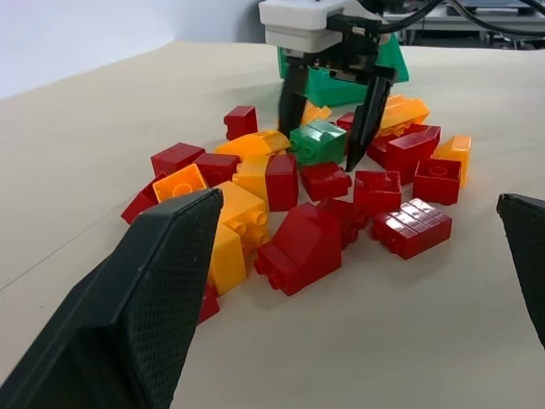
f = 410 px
narrower than 3 cm, the green block? (Y/N) -> N
